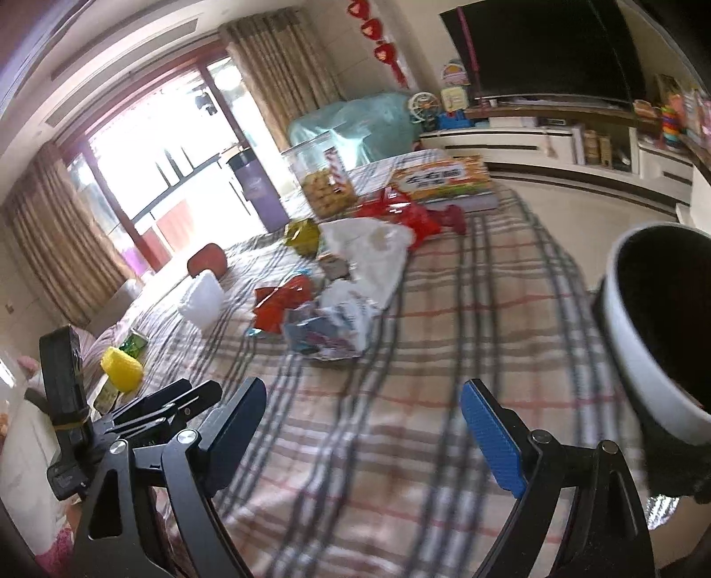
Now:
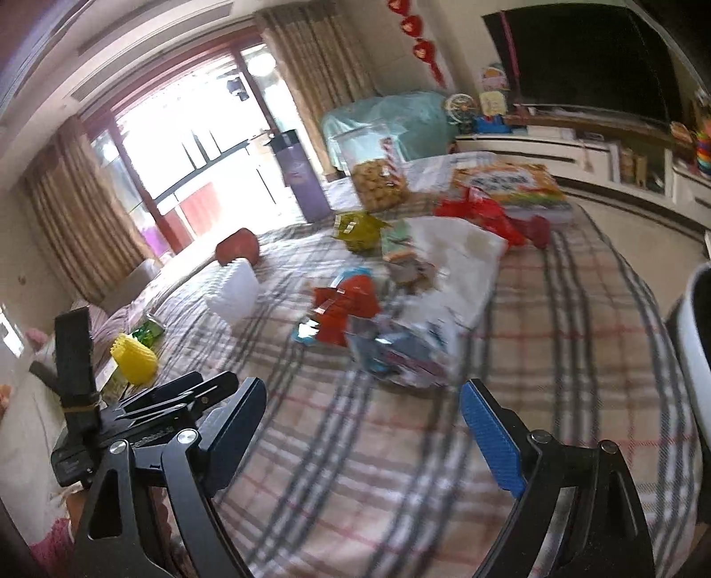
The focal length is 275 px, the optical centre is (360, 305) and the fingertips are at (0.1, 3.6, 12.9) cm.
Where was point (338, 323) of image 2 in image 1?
[274, 315]
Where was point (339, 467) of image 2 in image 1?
[277, 432]
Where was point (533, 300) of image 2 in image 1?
[439, 280]
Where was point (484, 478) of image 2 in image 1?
[378, 431]
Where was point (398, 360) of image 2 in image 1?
[319, 340]
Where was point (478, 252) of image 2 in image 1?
[381, 244]
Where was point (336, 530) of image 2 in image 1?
[273, 483]
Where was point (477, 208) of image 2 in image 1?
[391, 206]
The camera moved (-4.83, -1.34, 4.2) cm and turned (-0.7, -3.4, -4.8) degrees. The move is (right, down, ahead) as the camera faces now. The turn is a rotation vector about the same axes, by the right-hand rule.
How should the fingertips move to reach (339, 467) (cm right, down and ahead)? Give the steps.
Same point in image 1: (277, 432)
Lens distortion: too large to triangulate
Depth ≈ 15.5 cm
Right of the camera ≈ -1.4 cm
Down from the camera ≈ 10.5 cm
Offset = (right, down, depth) − fingertips = (-1.4, 10.5, 15.5) − (0.1, 3.6, 12.9) = (-1.5, 6.9, 2.6) cm
Is that point where the fingertips would close? no
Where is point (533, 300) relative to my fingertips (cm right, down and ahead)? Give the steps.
Same point in image 1: (439, 280)
Lens distortion: too large to triangulate
Depth ≈ 17.9 cm
Right of the camera ≈ 13.1 cm
Down from the camera ≈ -0.4 cm
Offset = (right, down, depth) − fingertips = (13.1, -0.4, 17.9) − (0.1, 3.6, 12.9) = (13.0, -4.0, 5.0) cm
Is that point where the fingertips would close? no
